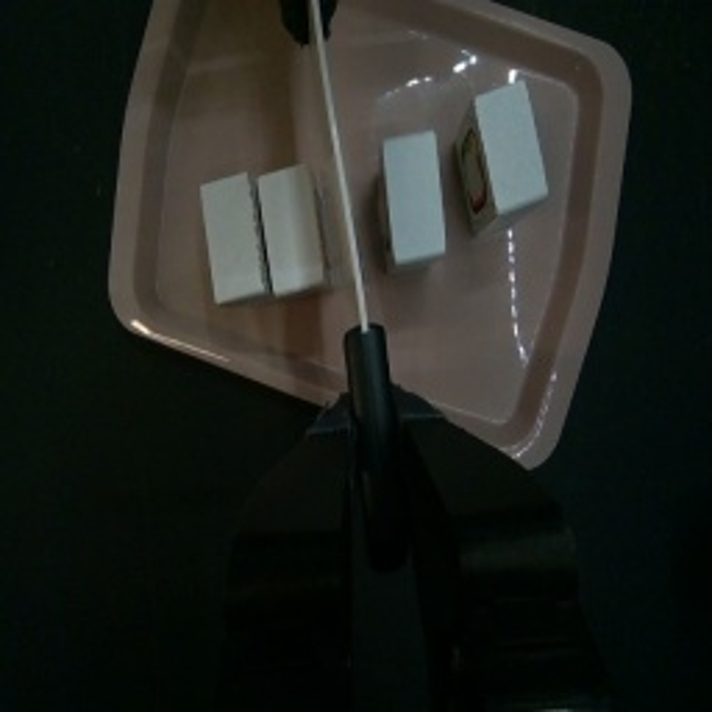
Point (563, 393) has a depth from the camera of 201 mm.
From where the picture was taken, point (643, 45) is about 213 mm away.
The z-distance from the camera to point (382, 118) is 211 mm.
